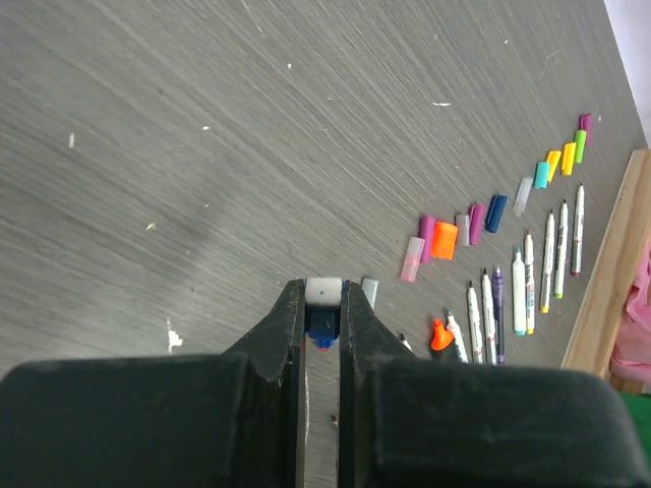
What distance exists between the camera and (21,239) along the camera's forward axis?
0.19 m

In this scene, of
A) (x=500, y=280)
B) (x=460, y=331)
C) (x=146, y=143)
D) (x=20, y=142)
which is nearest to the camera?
(x=20, y=142)

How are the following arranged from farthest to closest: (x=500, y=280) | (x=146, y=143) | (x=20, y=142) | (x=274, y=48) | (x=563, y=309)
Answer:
(x=563, y=309) > (x=500, y=280) > (x=274, y=48) > (x=146, y=143) > (x=20, y=142)

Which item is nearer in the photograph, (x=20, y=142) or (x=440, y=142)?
(x=20, y=142)

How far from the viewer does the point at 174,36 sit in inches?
8.52

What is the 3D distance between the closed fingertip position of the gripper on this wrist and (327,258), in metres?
0.15

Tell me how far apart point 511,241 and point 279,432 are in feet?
1.48

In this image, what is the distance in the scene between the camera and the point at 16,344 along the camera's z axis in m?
0.19

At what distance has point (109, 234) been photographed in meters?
0.21

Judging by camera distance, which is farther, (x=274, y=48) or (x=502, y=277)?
(x=502, y=277)

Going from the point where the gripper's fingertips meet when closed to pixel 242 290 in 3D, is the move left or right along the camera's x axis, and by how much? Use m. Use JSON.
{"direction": "left", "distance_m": 0.052}

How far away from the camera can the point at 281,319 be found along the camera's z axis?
0.10 m

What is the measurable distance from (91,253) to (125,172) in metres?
0.05

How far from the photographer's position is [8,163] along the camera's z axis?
0.18 m

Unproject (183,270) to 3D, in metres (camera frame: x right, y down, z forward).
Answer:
(-0.085, 0.015, 0.236)

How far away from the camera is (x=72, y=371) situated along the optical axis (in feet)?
0.11

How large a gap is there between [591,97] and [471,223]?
1.030ft

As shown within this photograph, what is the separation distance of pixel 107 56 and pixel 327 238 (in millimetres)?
173

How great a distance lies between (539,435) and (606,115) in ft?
2.30

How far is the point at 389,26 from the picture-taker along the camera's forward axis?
0.31m

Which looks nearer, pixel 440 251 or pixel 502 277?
pixel 440 251

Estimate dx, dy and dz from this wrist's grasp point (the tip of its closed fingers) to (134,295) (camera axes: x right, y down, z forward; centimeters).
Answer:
(-10.5, 1.1, 7.2)

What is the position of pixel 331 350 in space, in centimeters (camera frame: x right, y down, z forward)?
(0.4, 8.2, 31.3)

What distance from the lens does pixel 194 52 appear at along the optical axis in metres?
0.22

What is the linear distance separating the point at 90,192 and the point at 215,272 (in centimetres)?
8.2

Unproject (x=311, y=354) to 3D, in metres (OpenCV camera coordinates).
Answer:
(-0.011, 0.082, 0.302)

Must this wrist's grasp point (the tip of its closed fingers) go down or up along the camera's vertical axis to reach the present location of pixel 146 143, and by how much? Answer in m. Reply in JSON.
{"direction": "up", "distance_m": 0.072}
